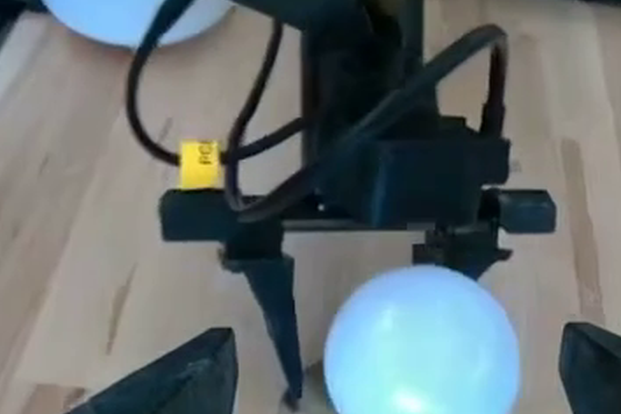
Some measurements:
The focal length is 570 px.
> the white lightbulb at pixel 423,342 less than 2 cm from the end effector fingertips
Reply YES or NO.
NO
